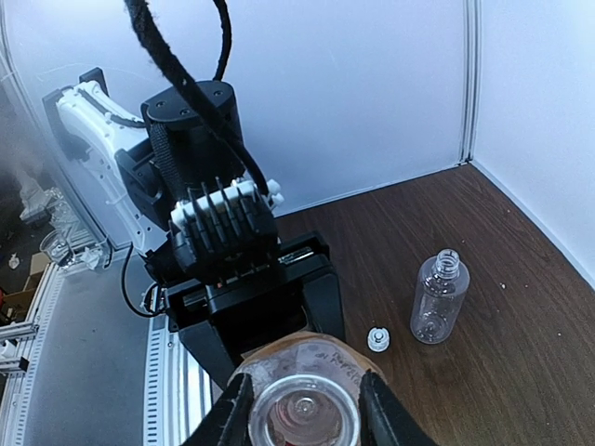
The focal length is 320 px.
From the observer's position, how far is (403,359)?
0.426 meters

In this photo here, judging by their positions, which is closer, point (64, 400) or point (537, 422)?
point (537, 422)

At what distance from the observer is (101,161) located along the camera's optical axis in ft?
1.266

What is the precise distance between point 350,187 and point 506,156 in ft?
1.311

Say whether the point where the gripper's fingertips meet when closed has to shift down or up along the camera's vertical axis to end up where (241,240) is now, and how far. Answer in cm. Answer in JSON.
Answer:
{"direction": "up", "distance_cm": 4.7}

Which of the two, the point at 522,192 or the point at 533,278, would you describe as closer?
the point at 533,278

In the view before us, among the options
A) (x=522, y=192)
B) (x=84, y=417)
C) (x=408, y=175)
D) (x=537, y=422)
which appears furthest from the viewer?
(x=408, y=175)

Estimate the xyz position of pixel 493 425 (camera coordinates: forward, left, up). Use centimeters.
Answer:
(31.5, -26.2, -28.0)

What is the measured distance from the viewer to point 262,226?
0.396ft

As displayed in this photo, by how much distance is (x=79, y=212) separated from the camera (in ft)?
2.104

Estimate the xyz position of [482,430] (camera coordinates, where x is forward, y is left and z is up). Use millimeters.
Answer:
(314, -246, -285)

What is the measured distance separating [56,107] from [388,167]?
714 millimetres

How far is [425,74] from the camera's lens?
25.16 inches

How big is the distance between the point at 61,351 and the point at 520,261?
0.976 meters

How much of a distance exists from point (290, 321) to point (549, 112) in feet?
2.056

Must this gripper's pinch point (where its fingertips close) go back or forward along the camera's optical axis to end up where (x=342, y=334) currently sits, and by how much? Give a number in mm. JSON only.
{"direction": "forward", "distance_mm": 54}

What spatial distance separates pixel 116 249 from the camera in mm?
733

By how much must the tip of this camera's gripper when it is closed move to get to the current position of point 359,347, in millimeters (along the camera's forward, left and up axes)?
(364, -87, -141)

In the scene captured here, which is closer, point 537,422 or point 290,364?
point 290,364

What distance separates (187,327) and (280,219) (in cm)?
57.9

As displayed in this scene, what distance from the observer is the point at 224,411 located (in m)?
0.068

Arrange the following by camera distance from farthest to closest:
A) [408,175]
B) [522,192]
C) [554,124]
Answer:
[408,175]
[522,192]
[554,124]

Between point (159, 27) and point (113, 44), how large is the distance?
0.095m

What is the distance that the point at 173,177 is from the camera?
181mm

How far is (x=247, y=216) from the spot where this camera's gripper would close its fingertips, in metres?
0.066

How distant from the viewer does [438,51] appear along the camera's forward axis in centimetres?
60.8

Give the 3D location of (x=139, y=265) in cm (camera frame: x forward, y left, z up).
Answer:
(68.4, 38.9, -10.6)
